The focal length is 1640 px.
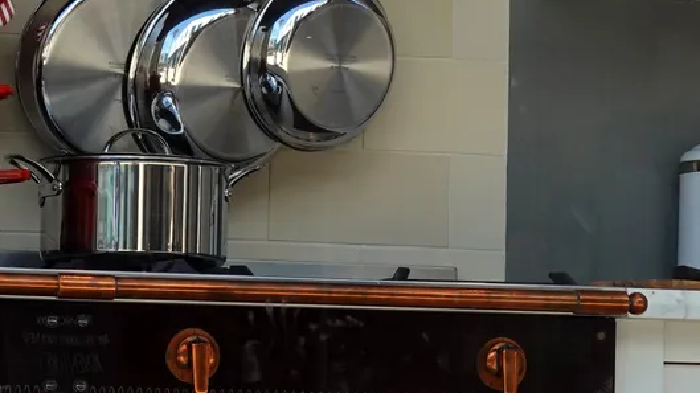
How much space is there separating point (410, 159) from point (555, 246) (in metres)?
0.22

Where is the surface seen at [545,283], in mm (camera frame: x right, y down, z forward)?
(196, 87, 1639)

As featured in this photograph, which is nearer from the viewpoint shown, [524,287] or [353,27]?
[524,287]

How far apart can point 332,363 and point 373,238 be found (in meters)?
0.38

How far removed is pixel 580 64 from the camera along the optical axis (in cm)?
182

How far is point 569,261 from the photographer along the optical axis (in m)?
1.76

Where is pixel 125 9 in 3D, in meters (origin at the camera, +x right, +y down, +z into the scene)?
(-0.25, -0.21, 1.87)

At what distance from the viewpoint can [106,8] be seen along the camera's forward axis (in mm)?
1861

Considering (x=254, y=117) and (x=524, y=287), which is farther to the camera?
(x=254, y=117)

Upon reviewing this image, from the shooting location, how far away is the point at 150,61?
186cm

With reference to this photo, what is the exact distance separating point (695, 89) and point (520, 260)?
0.26m

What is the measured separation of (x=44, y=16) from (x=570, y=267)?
65cm

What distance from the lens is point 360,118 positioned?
188 cm

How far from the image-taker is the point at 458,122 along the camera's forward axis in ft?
6.24

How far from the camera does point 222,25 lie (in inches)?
73.7

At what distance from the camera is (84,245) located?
5.31ft

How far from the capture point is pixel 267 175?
6.15 feet

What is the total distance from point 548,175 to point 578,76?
11 centimetres

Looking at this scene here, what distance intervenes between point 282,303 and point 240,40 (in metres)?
0.46

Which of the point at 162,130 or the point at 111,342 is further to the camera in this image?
the point at 162,130

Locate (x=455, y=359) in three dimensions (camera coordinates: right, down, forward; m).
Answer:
(0.10, 0.15, 1.54)
